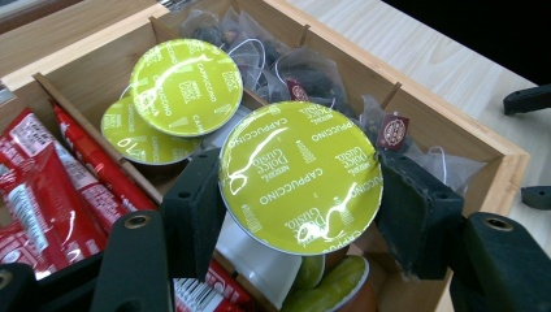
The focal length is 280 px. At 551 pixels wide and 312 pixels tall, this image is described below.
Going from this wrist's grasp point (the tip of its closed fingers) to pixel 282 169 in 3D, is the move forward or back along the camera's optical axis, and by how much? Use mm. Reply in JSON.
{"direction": "back", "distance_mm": 24}

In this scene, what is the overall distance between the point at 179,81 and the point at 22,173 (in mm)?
76

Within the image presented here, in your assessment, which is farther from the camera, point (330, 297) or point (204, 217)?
point (330, 297)

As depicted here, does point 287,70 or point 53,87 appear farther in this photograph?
point 287,70

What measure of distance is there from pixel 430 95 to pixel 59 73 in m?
0.208

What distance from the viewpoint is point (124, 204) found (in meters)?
0.125

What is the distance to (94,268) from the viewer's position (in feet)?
0.204

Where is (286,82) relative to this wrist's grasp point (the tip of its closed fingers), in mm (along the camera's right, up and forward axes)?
(-3, 53, 60)

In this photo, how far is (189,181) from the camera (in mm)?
77

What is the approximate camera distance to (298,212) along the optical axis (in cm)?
8.3

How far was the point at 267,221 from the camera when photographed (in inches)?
3.19

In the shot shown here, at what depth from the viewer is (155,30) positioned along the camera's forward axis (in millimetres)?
177

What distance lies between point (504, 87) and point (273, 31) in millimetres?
253

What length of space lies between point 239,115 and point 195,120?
28mm

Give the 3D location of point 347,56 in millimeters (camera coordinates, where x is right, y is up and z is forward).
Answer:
(45, 63, 177)

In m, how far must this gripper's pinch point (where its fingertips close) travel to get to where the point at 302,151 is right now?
0.023

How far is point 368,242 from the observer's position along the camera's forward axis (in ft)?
0.553

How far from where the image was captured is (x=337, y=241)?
0.262ft

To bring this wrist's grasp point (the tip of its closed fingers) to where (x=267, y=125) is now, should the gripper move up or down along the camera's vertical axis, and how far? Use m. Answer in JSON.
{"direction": "up", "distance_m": 0.018}

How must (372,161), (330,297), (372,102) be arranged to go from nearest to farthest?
(372,161) → (330,297) → (372,102)

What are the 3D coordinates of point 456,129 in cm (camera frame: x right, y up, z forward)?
(10.3, 1.5, 15.9)

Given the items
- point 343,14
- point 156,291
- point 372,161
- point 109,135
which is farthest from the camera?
point 343,14

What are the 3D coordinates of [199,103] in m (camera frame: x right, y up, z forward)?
(-0.037, 0.025, 0.136)

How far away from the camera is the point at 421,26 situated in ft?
1.054

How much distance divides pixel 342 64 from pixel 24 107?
0.181m
